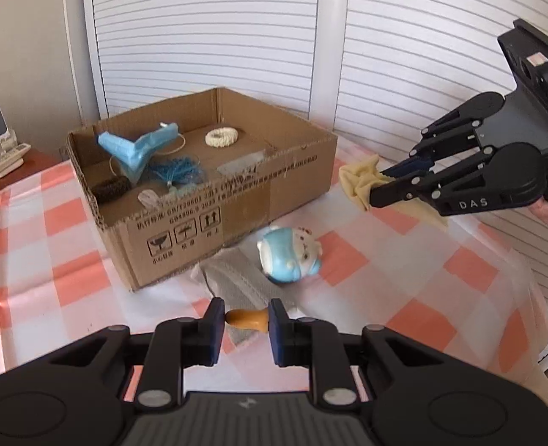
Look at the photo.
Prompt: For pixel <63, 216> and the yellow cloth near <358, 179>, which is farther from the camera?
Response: pixel <63, 216>

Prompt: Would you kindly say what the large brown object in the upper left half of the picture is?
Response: An open cardboard box

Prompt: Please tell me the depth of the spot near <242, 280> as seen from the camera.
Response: about 24.5 cm

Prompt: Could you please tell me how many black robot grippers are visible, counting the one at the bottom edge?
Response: Two

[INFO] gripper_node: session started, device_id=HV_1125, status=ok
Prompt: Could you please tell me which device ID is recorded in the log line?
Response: HV_1125

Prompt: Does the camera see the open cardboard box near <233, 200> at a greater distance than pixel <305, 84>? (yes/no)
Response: no

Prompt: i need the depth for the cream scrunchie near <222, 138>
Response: about 42.2 cm

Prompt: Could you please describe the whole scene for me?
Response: An open container holding a few small soft items stands on a table with a pink and white checked cover. A grey cloth and a blue and white patterned item lie in front of it, while black robotic fingers reach in from the right and from the bottom edge. White slatted panels can be seen in the background.

